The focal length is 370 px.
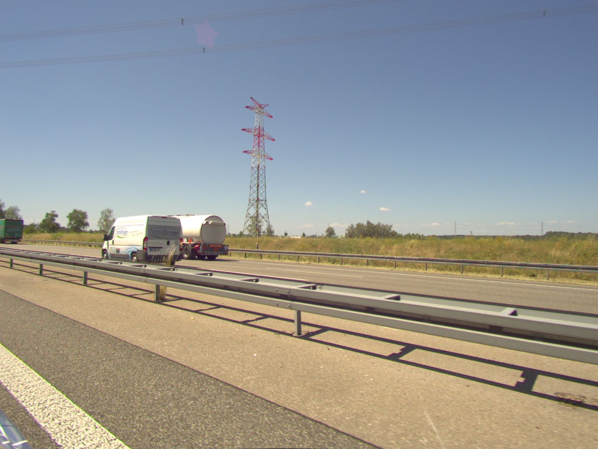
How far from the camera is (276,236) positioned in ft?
129

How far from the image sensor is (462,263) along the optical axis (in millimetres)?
20963

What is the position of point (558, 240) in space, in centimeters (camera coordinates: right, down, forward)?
(1563, 95, 2302)

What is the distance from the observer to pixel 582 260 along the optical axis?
66.5ft

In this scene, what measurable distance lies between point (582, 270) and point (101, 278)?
20304 millimetres

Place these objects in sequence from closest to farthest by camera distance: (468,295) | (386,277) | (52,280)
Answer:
(468,295) < (52,280) < (386,277)

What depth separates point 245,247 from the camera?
86.1 feet

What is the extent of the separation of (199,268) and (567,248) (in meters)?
20.5

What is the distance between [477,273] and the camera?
2167 centimetres

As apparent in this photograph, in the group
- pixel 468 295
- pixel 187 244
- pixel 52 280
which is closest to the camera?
pixel 468 295

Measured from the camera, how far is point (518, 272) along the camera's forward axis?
826 inches

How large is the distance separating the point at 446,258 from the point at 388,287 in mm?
14319

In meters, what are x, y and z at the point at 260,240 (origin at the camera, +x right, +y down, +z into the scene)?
(-4.00, 1.62, 38.14)

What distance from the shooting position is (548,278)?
1925 centimetres

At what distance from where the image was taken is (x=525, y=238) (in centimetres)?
2448

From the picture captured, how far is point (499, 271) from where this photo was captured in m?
21.6

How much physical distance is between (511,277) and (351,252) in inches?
480

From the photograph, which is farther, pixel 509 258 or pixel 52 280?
pixel 509 258

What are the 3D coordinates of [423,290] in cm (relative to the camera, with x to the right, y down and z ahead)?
(376, 196, 1146)

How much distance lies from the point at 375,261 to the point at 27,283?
68.3 feet

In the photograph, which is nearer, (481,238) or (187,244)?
(187,244)

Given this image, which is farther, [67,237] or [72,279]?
[67,237]

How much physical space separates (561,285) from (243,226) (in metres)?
18.3
